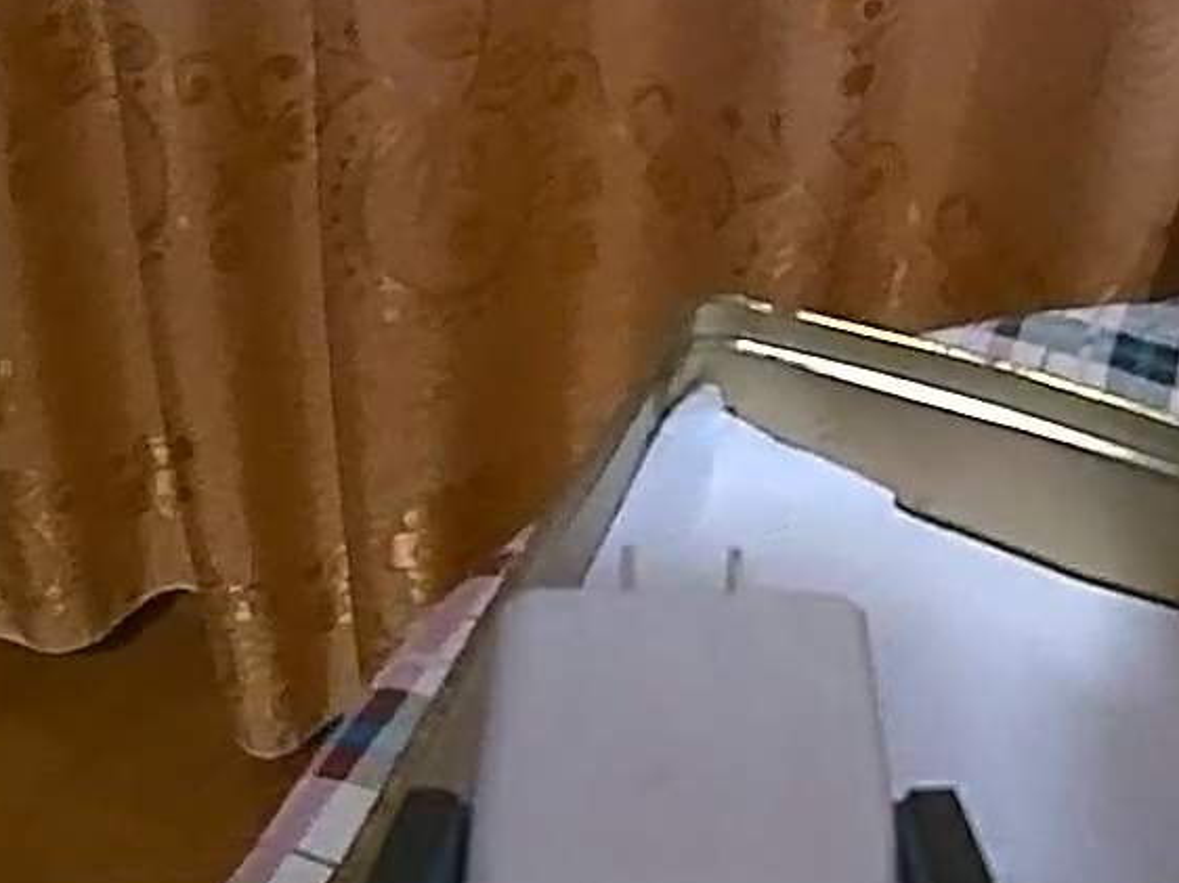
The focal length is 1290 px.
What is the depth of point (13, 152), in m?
0.695
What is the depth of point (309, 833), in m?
0.210
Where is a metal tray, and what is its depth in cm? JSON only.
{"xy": [1100, 441], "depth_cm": 26.3}
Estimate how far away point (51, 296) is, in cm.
76.4
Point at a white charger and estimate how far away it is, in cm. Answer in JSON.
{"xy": [674, 871], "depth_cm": 10.5}
